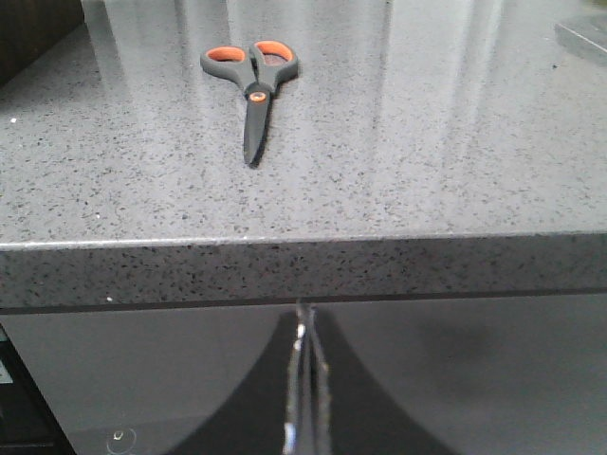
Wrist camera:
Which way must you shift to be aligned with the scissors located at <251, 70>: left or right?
left
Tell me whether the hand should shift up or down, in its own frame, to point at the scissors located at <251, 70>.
up
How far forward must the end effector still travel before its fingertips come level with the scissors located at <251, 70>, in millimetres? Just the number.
276
